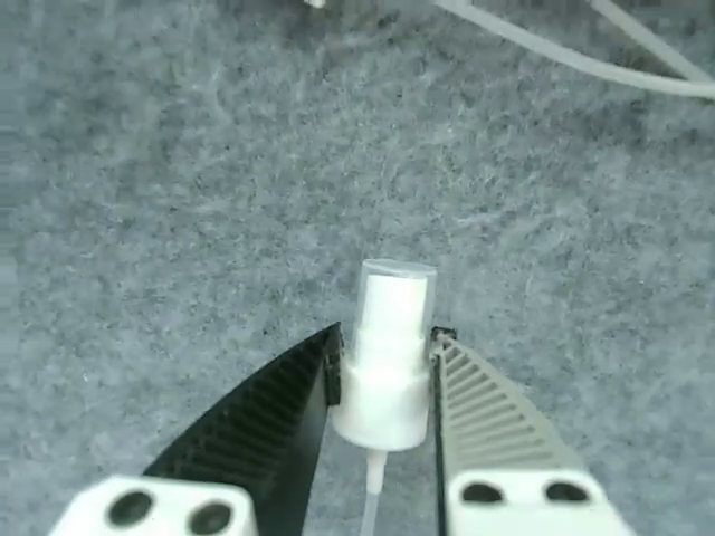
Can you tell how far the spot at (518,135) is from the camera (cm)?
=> Roughly 13.4 cm
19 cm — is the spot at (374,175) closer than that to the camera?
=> Yes
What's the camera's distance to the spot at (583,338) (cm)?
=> Roughly 14.6 cm
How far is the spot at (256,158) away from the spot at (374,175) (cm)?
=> Roughly 3.4 cm
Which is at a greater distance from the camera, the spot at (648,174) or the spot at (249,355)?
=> The spot at (249,355)
